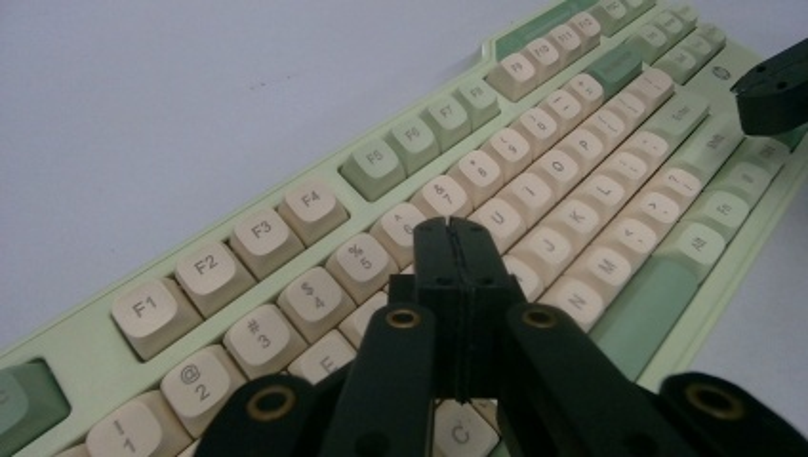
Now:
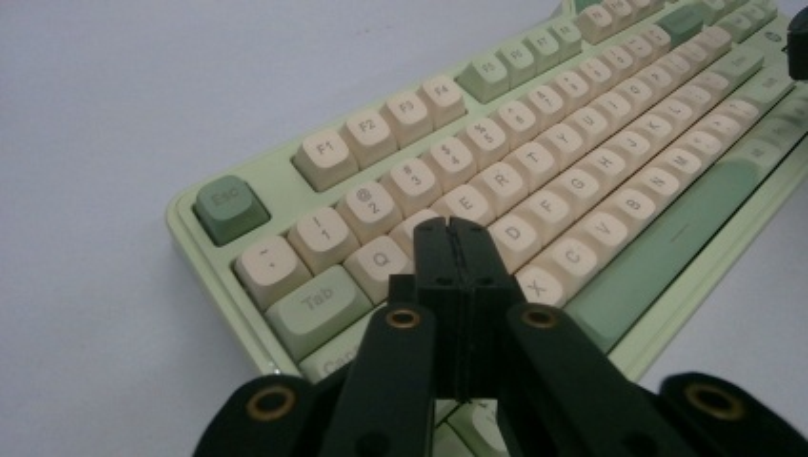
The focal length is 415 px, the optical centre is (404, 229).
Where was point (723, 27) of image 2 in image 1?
[663, 69]
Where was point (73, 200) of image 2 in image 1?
out of view
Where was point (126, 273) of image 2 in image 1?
out of view
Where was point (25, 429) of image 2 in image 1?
out of view
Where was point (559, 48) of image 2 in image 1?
[467, 117]
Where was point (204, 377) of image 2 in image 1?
out of view
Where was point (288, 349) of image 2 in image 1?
out of view
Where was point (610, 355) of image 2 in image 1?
out of view
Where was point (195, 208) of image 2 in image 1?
out of view
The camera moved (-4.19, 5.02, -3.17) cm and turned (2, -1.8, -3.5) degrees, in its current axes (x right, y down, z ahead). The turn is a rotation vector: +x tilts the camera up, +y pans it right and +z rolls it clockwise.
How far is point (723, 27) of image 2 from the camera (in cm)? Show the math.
Match in image 1: (663, 69)
Lens distortion: small
With the camera's turn undone = (663, 69) rotated by (-2, 1.8, 3.5) degrees = (687, 99)
Shift in y = 99 - 27 = 72 px
Pixels from centre = 99 - 229 = -130 px
Depth = (focal length × move down - pixels from centre × move ahead) / shift = (415 × 5.02 - (-130) × (-3.17)) / 72 = (2083.3 - 412.1) / 72 = 1671.2 / 72 = 23.2 cm
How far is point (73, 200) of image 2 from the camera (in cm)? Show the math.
Match in image 1: out of view, so can't triangulate
Estimated depth ≈ 17.4 cm
